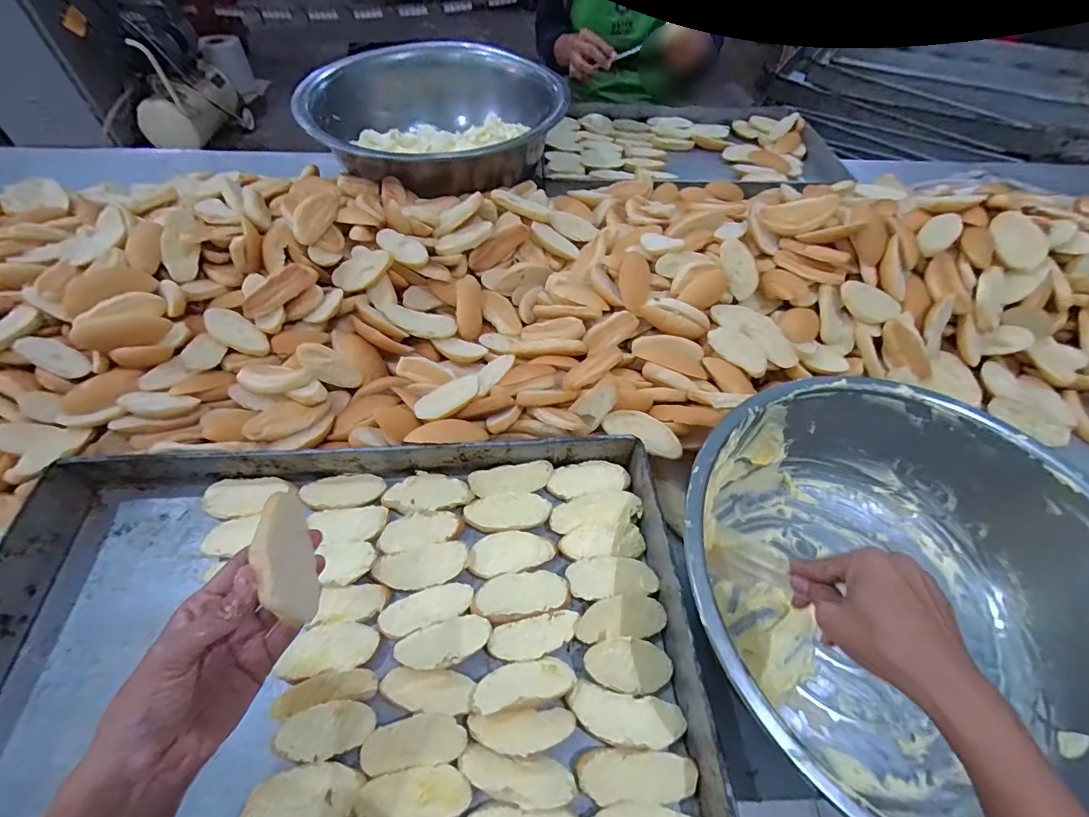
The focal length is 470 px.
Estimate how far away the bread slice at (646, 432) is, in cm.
55.7
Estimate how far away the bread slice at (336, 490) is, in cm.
52.7
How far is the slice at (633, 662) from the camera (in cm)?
43.2
